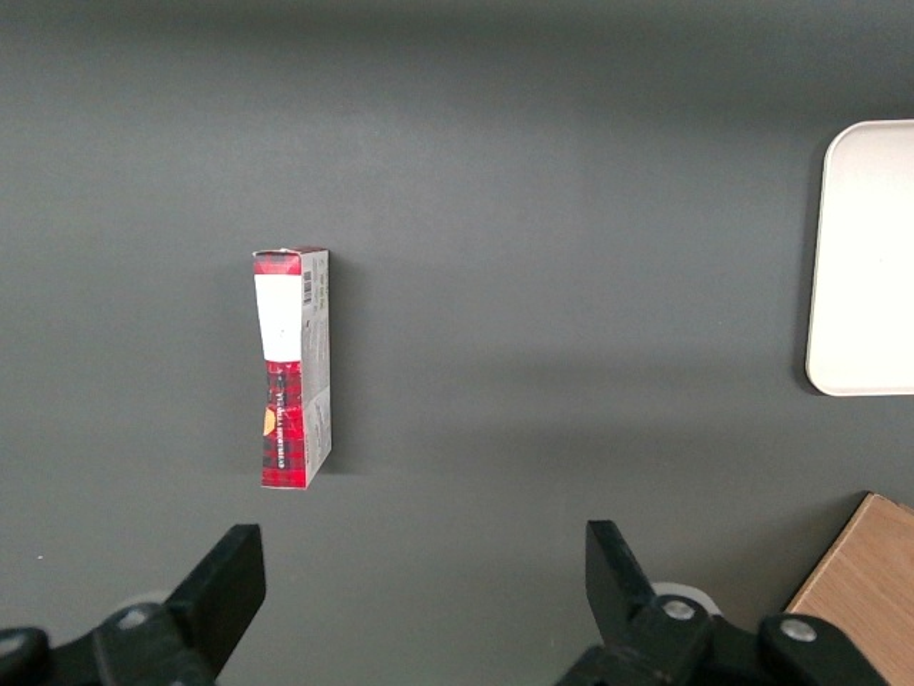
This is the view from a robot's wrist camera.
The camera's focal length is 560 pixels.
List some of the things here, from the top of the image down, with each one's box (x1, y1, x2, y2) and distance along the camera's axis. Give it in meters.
- white tray: [807, 120, 914, 396], 0.550 m
- red and white box: [254, 247, 331, 489], 0.438 m
- brown wooden block: [787, 493, 914, 686], 0.542 m

